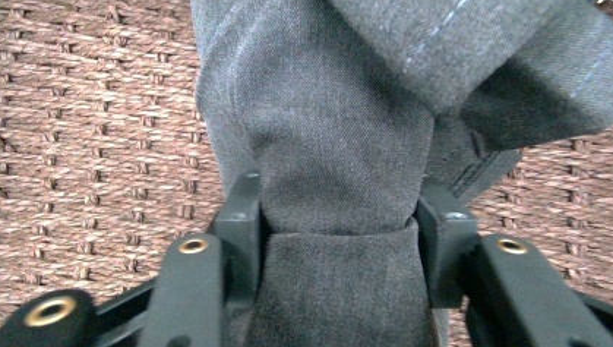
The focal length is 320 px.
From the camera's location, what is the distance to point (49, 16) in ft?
0.54

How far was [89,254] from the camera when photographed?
15.7 centimetres

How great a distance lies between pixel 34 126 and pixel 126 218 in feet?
0.23

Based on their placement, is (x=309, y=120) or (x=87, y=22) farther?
(x=87, y=22)

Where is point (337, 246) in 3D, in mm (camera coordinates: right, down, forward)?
(7, 16, 71)

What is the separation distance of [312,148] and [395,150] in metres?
0.02

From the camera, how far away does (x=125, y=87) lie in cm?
16.0

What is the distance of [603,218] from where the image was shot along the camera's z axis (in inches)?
5.48

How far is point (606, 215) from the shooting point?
139 millimetres

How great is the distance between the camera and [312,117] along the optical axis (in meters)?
0.07

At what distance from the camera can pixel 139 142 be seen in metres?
0.16

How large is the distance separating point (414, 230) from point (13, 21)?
0.22 metres

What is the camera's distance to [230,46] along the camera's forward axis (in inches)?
2.98

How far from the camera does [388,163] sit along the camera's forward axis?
0.238ft

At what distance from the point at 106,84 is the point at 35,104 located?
39 mm

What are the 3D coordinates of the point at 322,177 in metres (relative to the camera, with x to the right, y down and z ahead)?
(0.004, 0.001, 0.071)

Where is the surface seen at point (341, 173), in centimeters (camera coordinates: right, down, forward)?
(0.8, 0.0, 7.1)

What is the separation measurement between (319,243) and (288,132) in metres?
0.03

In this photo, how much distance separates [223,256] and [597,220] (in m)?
0.16

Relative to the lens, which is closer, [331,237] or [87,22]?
[331,237]
